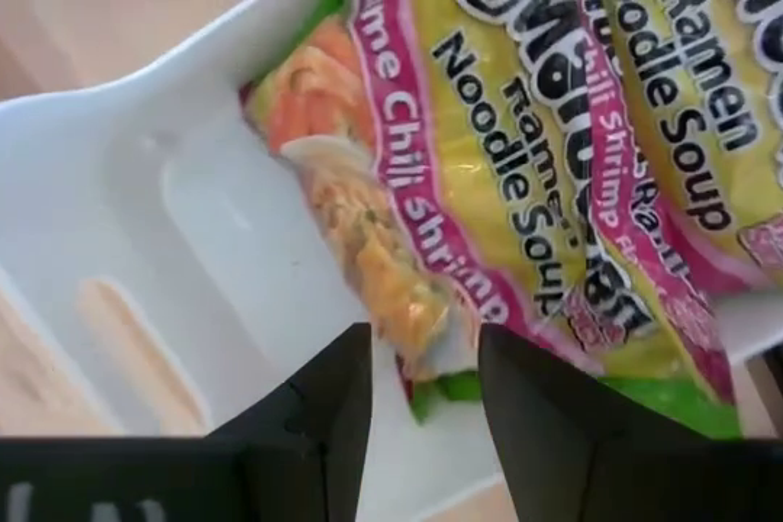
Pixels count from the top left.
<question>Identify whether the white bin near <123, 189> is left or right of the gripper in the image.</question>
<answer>left</answer>
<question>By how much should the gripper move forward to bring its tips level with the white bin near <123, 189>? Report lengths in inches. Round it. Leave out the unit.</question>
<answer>4</answer>
